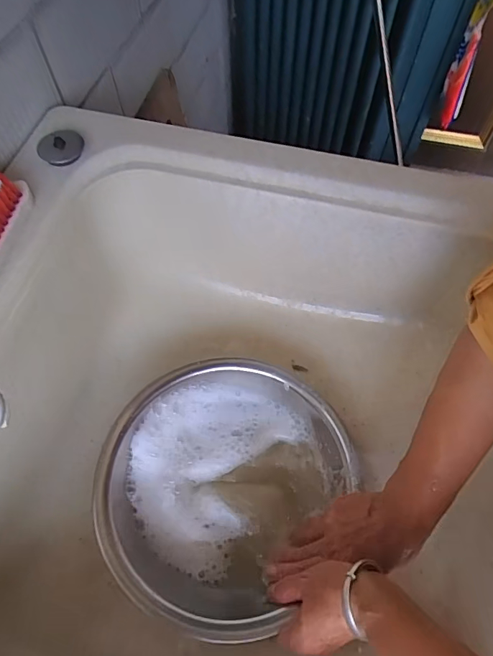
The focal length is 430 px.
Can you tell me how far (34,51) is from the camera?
448mm

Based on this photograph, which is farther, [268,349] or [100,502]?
[268,349]

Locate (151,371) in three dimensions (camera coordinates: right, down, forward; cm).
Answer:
(-12.1, 5.5, 54.2)

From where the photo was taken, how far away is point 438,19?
1.003 m

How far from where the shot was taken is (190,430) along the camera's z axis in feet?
1.604

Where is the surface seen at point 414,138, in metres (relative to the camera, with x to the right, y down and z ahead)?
(0.502, -0.567, 1.278)

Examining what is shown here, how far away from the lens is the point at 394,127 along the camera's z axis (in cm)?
124.1

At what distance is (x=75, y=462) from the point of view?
0.486 m

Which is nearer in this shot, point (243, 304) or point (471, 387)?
point (471, 387)

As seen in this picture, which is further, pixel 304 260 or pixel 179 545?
pixel 304 260

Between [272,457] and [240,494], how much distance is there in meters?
0.055

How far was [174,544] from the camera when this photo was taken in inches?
17.24

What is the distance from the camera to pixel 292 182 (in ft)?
1.434

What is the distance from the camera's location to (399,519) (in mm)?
367

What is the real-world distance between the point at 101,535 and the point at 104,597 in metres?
0.082

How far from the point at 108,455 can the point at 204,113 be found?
1092 mm

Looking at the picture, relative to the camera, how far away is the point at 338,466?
45.4 centimetres

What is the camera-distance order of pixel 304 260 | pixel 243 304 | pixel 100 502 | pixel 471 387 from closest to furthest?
pixel 471 387 → pixel 100 502 → pixel 304 260 → pixel 243 304

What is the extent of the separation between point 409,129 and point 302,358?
3.348ft

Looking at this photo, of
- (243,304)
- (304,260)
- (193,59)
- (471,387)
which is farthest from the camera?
(193,59)

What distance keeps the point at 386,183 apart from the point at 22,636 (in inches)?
21.38

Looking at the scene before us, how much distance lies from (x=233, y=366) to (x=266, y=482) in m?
0.136

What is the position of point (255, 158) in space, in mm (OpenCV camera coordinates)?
(9, -177, 447)
